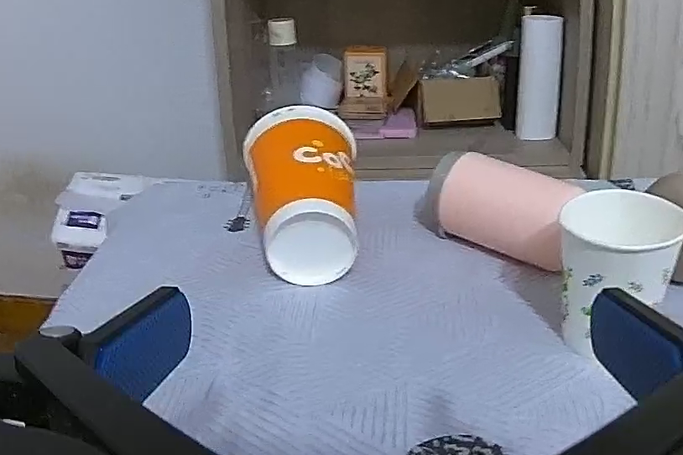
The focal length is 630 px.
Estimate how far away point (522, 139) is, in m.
0.875
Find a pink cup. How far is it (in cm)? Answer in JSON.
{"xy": [490, 202], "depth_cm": 40.9}
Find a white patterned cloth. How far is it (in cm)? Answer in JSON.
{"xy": [439, 335], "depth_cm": 34.5}
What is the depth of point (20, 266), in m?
1.277
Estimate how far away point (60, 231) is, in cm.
91.2
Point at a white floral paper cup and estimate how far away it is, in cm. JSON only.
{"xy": [634, 225], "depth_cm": 33.2}
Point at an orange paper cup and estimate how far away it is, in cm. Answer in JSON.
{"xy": [299, 154], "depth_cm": 42.5}
